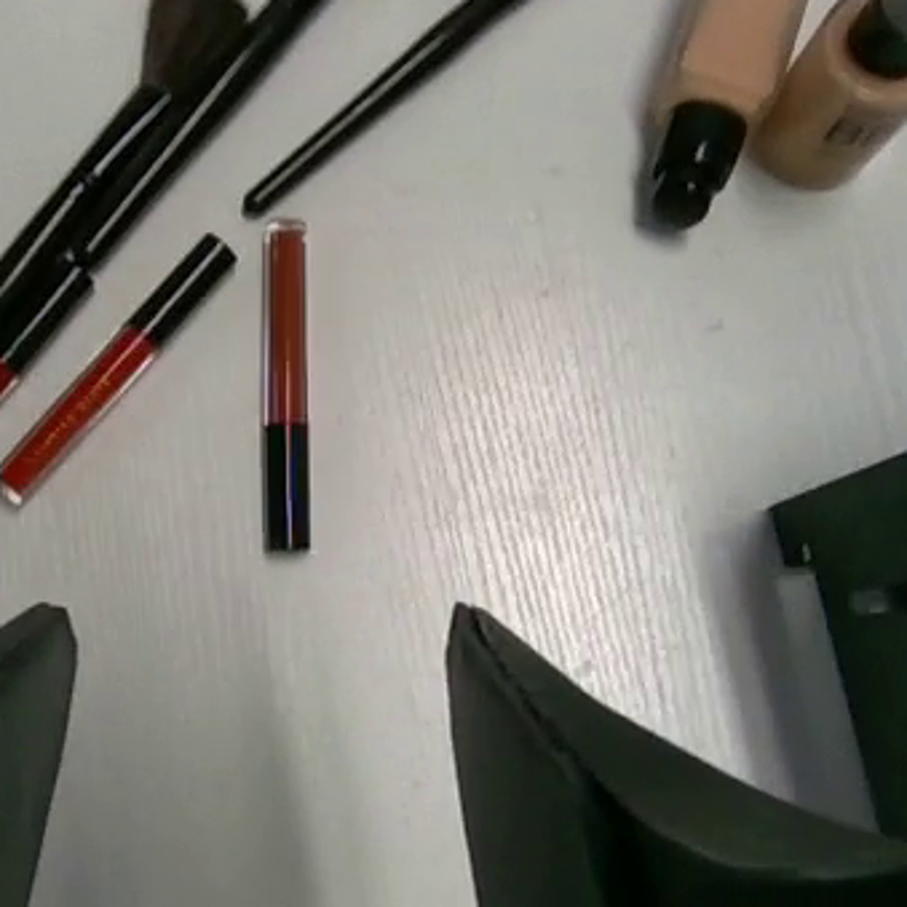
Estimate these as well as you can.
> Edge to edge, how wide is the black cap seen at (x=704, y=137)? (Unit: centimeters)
2.0 cm.
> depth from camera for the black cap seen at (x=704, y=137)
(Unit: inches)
12.0 in.
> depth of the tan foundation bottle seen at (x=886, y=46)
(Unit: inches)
10.5 in.
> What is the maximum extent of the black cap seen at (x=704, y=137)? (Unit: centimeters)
3.6 cm.
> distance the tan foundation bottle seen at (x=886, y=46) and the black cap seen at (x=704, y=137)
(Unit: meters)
0.051 m.
